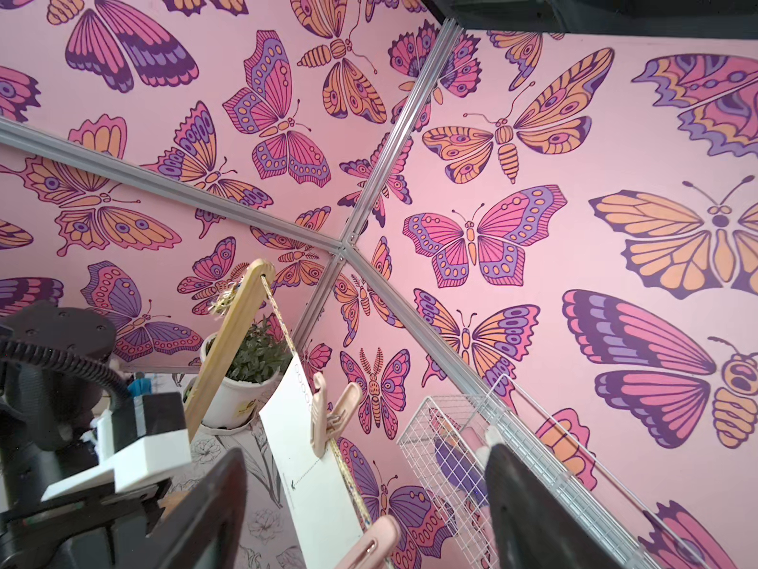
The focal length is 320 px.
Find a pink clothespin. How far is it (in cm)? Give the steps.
Pixel: (328, 422)
Edges: (311, 414), (351, 417)
Span in the image = √((351 - 311)² + (417 - 414)²) = 40 px
True span ≈ 2.6 cm
Distance from the camera = focal length × true span / span in the image = 320 × 2.6 / 40 = 20.8 cm
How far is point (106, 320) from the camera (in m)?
0.260
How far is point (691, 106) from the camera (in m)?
0.415
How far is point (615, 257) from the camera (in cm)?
44.7
